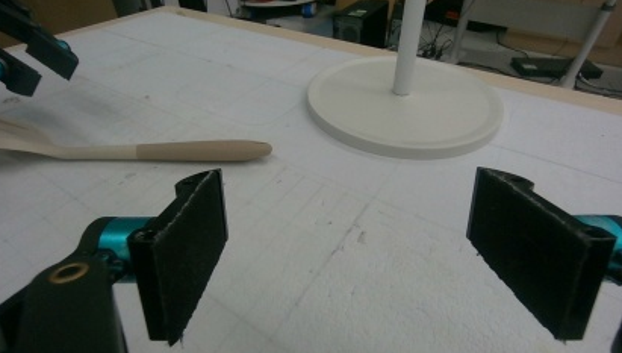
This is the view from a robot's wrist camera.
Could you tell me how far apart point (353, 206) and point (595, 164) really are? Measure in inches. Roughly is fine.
9 inches
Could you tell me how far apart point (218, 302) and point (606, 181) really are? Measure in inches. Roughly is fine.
12 inches
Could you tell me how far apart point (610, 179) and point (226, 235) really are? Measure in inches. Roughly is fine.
12 inches
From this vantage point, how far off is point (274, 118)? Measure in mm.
341 millimeters
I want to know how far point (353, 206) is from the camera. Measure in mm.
246 millimeters
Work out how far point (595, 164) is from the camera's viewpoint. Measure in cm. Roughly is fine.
28 centimeters
